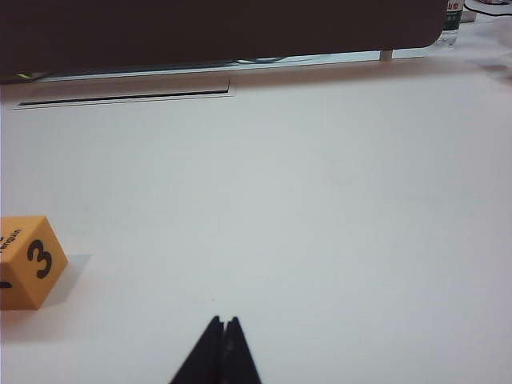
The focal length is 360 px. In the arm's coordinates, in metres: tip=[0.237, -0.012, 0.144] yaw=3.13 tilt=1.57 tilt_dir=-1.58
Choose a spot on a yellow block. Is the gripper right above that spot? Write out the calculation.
Yellow block: at (25, 262)
Going straight down, the gripper lands: below the image
Offset right in the image ~ -0.163 m
Offset up in the image ~ 0.126 m
Image right, in the arm's axes = (cos(yaw), sin(yaw)) = (cos(3.13), sin(3.13)) = (-1.000, 0.012)
Image up, in the arm's axes = (-sin(yaw), cos(yaw)) = (-0.012, -1.000)
Move = offset right * image right + offset up * image up = -0.163 * (-1.000, 0.012) + 0.126 * (-0.012, -1.000) = (0.161, -0.128) m
New position = tip + move = (0.237, -0.012) + (0.161, -0.128) = (0.398, -0.140) m
Distance to move = sqrt(0.161**2 + (-0.128)**2) = 0.206 m
Lined up (within 0.02 m)? 0.206 >= 0.02, so no
